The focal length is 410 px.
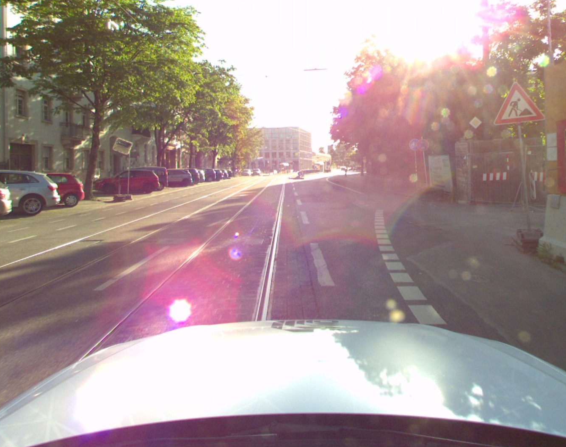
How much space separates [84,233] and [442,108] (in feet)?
52.5

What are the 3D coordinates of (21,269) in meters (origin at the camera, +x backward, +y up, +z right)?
(-6.86, -0.67, -4.13)

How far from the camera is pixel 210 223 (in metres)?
11.5

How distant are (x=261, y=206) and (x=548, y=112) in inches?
435

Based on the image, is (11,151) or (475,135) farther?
(11,151)

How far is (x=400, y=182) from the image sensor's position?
31.1 meters

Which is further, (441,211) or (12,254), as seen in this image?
(441,211)

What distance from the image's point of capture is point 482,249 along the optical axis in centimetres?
723

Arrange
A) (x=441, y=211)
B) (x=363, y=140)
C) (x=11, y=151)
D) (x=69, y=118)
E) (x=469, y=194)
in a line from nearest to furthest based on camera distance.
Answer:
(x=441, y=211)
(x=469, y=194)
(x=11, y=151)
(x=69, y=118)
(x=363, y=140)

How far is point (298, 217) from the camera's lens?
1256 cm

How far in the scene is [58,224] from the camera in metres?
13.0

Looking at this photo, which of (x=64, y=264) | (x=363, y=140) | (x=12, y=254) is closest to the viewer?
(x=64, y=264)

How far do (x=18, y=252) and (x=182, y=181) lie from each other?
1183 inches

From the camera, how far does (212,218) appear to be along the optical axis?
1272cm

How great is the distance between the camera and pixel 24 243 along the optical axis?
927 centimetres

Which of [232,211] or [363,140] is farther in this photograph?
[363,140]

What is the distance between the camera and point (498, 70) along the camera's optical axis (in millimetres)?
18300

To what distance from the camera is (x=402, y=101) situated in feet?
87.8

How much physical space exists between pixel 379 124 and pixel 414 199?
51.0 ft

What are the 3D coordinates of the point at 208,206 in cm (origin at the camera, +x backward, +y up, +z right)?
(-1695, 74, -298)

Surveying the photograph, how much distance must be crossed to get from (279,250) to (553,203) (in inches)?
180

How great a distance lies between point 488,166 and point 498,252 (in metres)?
10.4

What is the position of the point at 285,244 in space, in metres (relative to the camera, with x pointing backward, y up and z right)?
(-8.31, -0.38, 0.06)
